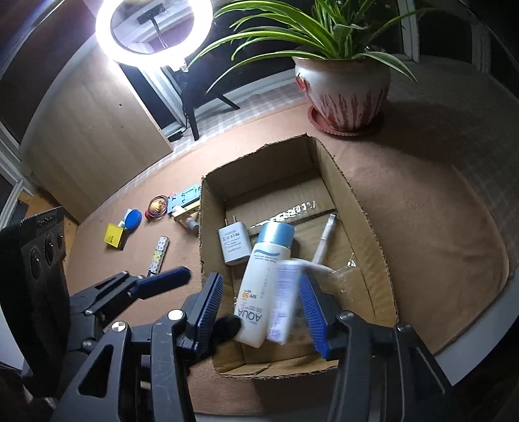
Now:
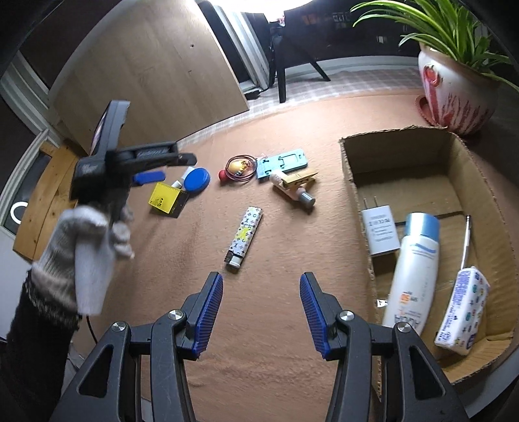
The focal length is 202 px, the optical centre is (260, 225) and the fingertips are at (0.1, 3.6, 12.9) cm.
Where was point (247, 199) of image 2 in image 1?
[162, 230]
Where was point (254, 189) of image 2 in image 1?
[166, 222]
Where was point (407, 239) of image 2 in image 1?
[255, 247]
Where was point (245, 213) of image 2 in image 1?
[158, 242]
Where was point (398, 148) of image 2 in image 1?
[264, 166]
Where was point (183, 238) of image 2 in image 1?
[125, 265]
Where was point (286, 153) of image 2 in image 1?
[188, 189]
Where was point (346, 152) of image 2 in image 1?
[208, 184]
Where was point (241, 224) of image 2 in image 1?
[155, 250]
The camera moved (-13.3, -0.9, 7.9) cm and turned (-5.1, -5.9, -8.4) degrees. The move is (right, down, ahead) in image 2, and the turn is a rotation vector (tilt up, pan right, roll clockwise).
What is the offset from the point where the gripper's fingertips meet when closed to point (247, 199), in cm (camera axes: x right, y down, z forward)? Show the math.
Match in image 1: (162, 230)
Lens distortion: too large to triangulate
Depth by eye ≈ 29.6 cm
Right of the camera = (x − centre x) × depth / focal length = (247 − 260) × 29.6 / 202 = -1.9 cm
Down from the camera = (y − centre y) × depth / focal length = (199 − 225) × 29.6 / 202 = -3.8 cm
Offset = (right, down, depth) − fingertips = (-1.9, -3.8, 29.6) − (0.1, 3.6, 12.9) = (-2.0, -7.4, 16.7) cm
Between the fingers? no
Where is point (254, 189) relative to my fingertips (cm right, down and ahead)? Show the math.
Match in image 1: (166, 222)
Lens distortion: too large to triangulate
Depth by eye ≈ 30.0 cm
Right of the camera = (x − centre x) × depth / focal length = (254 − 260) × 30.0 / 202 = -0.9 cm
Down from the camera = (y − centre y) × depth / focal length = (189 − 225) × 30.0 / 202 = -5.3 cm
Offset = (right, down, depth) − fingertips = (-0.9, -5.3, 30.0) − (0.1, 3.6, 12.9) = (-1.0, -8.9, 17.1) cm
Between the fingers? no
